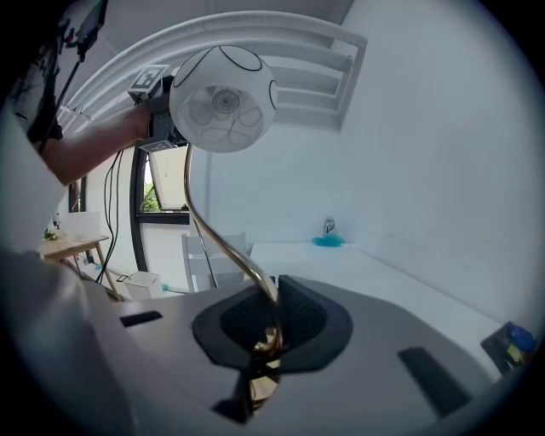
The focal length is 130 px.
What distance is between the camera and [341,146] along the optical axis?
0.791 meters

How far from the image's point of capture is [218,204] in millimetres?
785

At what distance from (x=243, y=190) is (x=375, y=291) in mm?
798

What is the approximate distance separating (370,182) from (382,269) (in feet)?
1.398

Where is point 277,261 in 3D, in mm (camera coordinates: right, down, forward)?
(12, 199, 548)

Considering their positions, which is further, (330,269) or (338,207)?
(338,207)

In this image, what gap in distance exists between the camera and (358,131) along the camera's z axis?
1.991 ft

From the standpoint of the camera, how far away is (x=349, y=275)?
398 mm

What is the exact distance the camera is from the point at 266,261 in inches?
21.51

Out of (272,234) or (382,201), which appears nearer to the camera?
(382,201)

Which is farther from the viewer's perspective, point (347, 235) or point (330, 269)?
point (347, 235)

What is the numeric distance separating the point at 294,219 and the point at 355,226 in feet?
1.248

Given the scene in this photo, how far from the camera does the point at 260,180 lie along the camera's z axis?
2.593 ft

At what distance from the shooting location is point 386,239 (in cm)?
46.7

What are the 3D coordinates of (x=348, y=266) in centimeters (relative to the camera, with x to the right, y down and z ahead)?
(30.7, 20.9, 47.0)

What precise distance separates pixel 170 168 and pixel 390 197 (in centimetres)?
159.7

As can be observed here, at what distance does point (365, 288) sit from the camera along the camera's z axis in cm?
31.5

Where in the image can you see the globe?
[224, 99]
